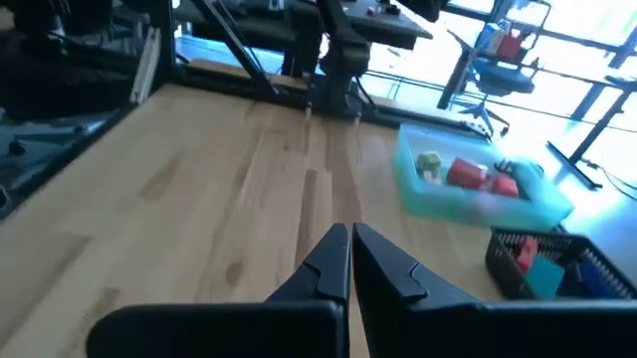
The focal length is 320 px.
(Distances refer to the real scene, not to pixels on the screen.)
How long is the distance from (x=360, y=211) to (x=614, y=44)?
4.359 m

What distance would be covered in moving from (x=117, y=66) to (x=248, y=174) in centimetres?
42.7

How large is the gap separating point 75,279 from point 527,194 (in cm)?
68.4

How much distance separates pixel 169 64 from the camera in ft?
2.155

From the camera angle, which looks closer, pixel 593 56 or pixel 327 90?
pixel 327 90

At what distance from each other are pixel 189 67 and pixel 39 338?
0.610 m

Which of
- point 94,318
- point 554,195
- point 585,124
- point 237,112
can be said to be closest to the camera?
point 94,318

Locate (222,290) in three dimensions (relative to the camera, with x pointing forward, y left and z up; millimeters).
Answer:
(333, 106, -115)

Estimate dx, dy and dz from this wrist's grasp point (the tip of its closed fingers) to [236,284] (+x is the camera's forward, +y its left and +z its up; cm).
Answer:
(23.2, 10.4, -9.3)

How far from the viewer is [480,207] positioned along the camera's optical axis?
1.569ft

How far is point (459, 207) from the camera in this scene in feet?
1.577

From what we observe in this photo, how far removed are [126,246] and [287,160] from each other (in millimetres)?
270

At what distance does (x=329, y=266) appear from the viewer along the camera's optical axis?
7.3cm

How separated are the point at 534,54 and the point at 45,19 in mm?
2832

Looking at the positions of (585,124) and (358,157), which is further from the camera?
(585,124)

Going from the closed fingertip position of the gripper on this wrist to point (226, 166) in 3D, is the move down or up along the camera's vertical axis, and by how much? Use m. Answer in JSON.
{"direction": "up", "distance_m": 0.039}

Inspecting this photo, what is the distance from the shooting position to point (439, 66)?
324.7cm

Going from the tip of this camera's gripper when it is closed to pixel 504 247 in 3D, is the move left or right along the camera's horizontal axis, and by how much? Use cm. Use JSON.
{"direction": "right", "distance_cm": 21.5}

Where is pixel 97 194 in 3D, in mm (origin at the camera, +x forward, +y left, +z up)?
(401, 286, -18)

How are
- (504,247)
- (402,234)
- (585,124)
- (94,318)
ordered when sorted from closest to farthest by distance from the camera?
(94,318) → (504,247) → (402,234) → (585,124)

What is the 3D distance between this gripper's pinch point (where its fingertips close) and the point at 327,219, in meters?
0.346

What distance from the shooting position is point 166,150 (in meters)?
0.499

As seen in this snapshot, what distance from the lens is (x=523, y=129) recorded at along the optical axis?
11.220 feet

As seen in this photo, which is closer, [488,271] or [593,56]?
[488,271]

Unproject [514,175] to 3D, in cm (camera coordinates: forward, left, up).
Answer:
(63.7, -37.7, 0.9)

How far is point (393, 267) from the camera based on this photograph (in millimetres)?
73

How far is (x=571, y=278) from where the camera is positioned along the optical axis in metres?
0.414
